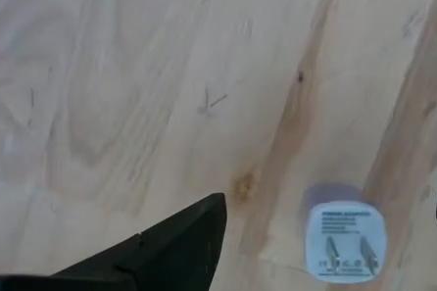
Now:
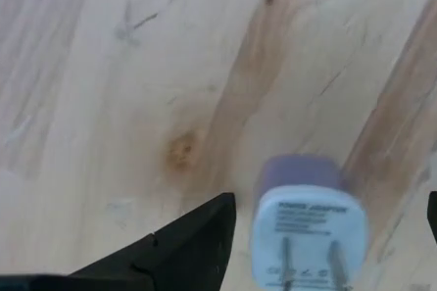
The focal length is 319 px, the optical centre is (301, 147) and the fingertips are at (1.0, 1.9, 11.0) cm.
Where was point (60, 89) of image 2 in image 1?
[160, 151]
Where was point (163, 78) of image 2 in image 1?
[229, 138]
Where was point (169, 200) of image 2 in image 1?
[236, 226]
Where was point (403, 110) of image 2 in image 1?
[403, 143]
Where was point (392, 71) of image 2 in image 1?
[391, 116]
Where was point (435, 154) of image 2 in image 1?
[432, 174]
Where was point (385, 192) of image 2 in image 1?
[397, 207]
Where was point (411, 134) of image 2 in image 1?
[411, 161]
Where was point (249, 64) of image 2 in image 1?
[289, 123]
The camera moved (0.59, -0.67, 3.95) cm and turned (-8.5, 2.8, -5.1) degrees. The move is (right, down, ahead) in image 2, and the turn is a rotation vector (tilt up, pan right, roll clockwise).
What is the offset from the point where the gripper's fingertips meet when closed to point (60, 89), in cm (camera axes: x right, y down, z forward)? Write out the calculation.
Same point in image 1: (160, 151)
Lens distortion: small
Without the rotation = (160, 151) rotated by (8.5, -2.8, 5.1) degrees = (141, 89)
Disparity in x = 141 - 60 = 81 px
Pixels from centre = 141 - 301 = -160 px
Depth = (focal length * move right - pixels from centre * move ahead) / disparity = (319 * 0.59 - (-160) * 3.95) / 81 = (188.21 - (-632)) / 81 = 820.21 / 81 = 10.1 cm
Right of the camera ~ -7.8 cm
Down from the camera ~ -1.9 cm
Offset = (right, down, depth) - fingertips = (-7.8, -1.9, 10.1) - (1.0, 1.9, 11.0) = (-8.8, -3.8, -0.9) cm
Between the fingers? no
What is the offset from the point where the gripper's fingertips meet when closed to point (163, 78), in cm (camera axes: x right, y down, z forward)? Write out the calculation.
Same point in image 1: (229, 138)
Lens distortion: small
Without the rotation = (229, 138) rotated by (8.5, -2.8, 5.1) degrees = (214, 82)
Disparity in x = 214 - 163 = 51 px
Pixels from centre = 214 - 301 = -87 px
Depth = (focal length * move right - pixels from centre * move ahead) / disparity = (319 * 0.59 - (-87) * 3.95) / 51 = (188.21 - (-343.65)) / 51 = 531.86 / 51 = 10.4 cm
Right of the camera = (x - centre x) * depth / focal length = (163 - 301) * 10.4 / 319 = -4.5 cm
Down from the camera = (y - centre y) * depth / focal length = (78 - 147) * 10.4 / 319 = -2.2 cm
Offset = (right, down, depth) - fingertips = (-4.5, -2.2, 10.4) - (1.0, 1.9, 11.0) = (-5.5, -4.1, -0.6) cm
Between the fingers? no
